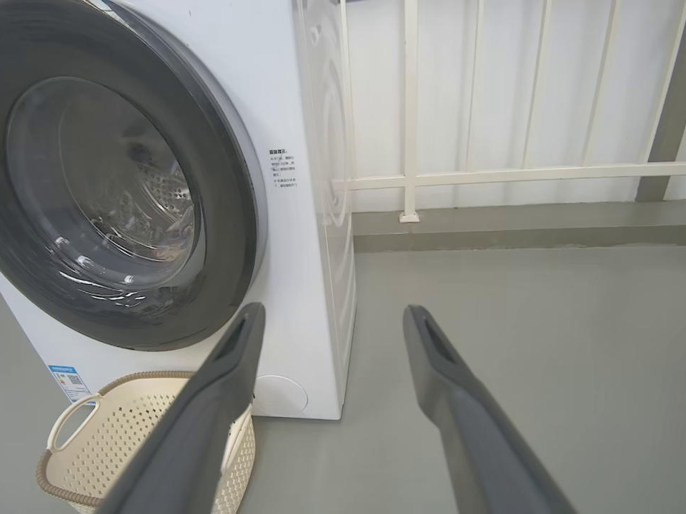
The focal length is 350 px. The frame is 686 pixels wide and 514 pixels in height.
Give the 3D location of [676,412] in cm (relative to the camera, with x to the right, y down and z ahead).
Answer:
(56.2, 26.3, 60.1)

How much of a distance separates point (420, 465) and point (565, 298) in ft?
2.085

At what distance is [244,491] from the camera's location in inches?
20.48

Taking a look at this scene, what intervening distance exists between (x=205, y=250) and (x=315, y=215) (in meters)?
0.153

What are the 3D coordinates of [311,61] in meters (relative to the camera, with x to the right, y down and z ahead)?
(-0.038, -0.235, 0.417)

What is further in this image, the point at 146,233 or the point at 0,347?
the point at 0,347

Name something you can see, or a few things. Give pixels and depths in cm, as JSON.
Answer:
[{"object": "washing machine", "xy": [309, 235], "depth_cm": 45.5}, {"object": "cream basket", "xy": [130, 435], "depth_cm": 59.3}, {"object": "white railing", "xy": [544, 172], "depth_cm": 121.2}]

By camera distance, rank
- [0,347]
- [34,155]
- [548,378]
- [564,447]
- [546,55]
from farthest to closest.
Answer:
[546,55] → [0,347] → [548,378] → [564,447] → [34,155]

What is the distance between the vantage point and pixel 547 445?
0.571 meters

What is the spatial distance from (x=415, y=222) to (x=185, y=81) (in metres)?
1.002

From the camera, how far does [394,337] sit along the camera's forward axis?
0.834 metres

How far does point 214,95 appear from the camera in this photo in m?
0.359

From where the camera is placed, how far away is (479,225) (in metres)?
1.229

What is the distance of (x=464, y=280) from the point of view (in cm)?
105.9

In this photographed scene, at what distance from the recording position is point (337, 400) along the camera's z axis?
591 millimetres

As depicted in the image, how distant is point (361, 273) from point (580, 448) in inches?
27.49

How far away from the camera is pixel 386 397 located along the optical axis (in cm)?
67.8

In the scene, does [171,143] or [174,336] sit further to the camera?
[174,336]
